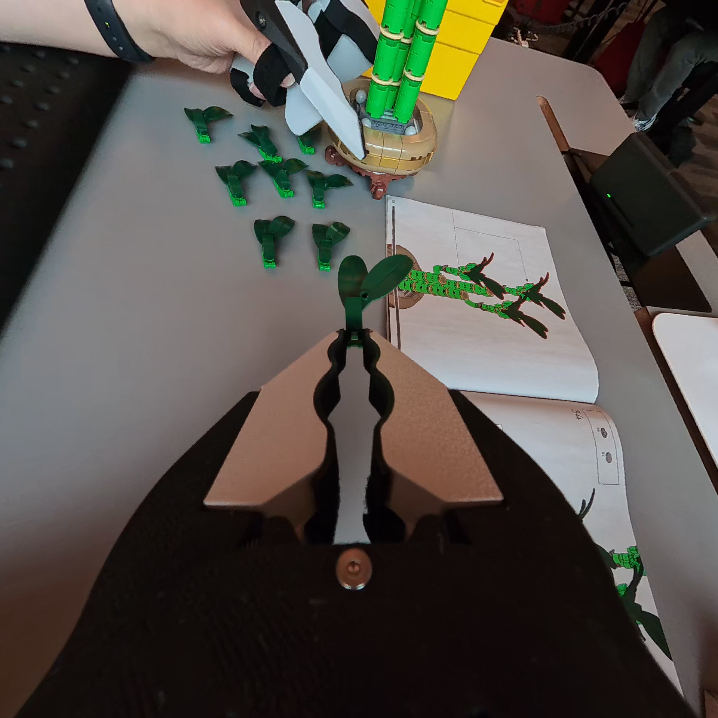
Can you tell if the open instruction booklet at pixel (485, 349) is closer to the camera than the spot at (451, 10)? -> Yep.
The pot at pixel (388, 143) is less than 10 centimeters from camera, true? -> Nope.
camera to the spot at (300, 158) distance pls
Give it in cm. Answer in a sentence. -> The photo places the spot at (300, 158) at a depth of 29.3 centimeters.
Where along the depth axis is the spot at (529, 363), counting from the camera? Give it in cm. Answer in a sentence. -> The camera is separated from the spot at (529, 363) by 24.2 centimeters.
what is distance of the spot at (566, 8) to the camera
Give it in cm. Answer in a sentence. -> The range from the camera to the spot at (566, 8) is 254.9 centimeters.
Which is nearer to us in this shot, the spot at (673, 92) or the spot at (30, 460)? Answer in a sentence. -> When the spot at (673, 92) and the spot at (30, 460) are compared by distance to the camera, the closer is the spot at (30, 460).
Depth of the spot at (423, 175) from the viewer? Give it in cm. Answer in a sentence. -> The estimated depth of the spot at (423, 175) from the camera is 32.2 centimeters.
